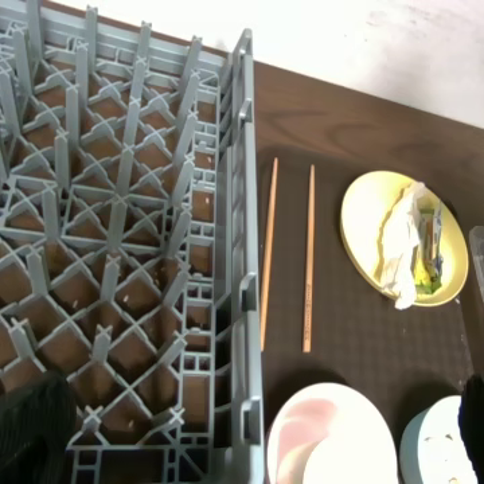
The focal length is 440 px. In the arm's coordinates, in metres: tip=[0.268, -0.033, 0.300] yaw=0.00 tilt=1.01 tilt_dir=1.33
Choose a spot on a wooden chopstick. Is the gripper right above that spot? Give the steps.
Wooden chopstick: at (272, 209)
Going straight down, the gripper lands at: (120, 459)
Offset right in the image ≈ 0.127 m
Offset up in the image ≈ 0.263 m
Image right, in the arm's axes = (cos(yaw), sin(yaw)) = (cos(0.00), sin(0.00)) = (1.000, 0.000)
Image up, in the arm's axes = (-sin(yaw), cos(yaw)) = (0.000, 1.000)
Move = offset right * image right + offset up * image up = 0.127 * (1.000, 0.000) + 0.263 * (0.000, 1.000) = (0.127, 0.263) m
Target = tip + move = (0.268, -0.033) + (0.127, 0.263) = (0.395, 0.230) m
Length of the move = sqrt(0.127^2 + 0.263^2) = 0.292 m
Lined up (within 0.02 m)? 0.292 >= 0.02, so no
